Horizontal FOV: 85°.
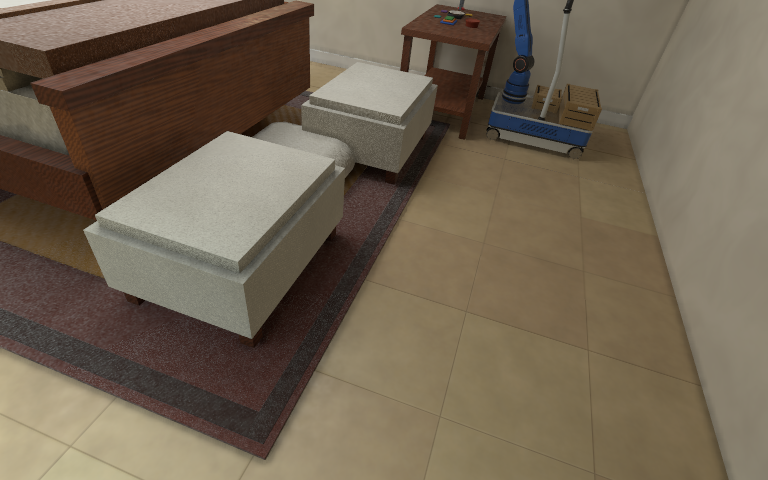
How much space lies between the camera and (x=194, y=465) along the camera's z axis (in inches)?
57.83

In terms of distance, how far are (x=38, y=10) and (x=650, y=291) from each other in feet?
11.40

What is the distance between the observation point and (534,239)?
8.788 ft

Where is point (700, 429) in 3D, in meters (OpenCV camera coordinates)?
(1.323, 0.792, 1.765)

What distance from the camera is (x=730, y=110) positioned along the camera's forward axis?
238.8 centimetres

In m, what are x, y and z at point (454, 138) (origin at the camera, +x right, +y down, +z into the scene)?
(0.620, -0.892, 3.711)

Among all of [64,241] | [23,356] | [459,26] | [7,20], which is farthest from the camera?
[459,26]

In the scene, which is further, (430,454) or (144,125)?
(144,125)

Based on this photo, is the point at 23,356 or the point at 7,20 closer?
the point at 23,356

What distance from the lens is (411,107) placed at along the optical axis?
2.88m

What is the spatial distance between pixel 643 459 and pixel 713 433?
0.38 metres

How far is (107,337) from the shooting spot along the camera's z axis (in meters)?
1.80

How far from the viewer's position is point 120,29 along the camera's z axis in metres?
1.93

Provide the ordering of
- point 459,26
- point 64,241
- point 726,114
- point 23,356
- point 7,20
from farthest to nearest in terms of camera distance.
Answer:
point 459,26 > point 726,114 > point 64,241 > point 7,20 > point 23,356

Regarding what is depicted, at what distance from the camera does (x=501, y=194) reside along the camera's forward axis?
3061mm

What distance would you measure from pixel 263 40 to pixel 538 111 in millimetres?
2330

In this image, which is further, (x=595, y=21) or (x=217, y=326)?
(x=595, y=21)

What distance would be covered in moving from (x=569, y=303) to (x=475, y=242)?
63.4cm

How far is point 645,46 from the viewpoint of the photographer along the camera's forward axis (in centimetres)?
386.0

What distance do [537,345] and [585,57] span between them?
3274 mm

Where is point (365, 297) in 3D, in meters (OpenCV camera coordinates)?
(-0.094, 0.293, 2.155)

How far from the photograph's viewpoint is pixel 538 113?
3633 millimetres

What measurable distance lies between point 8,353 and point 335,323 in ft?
4.37
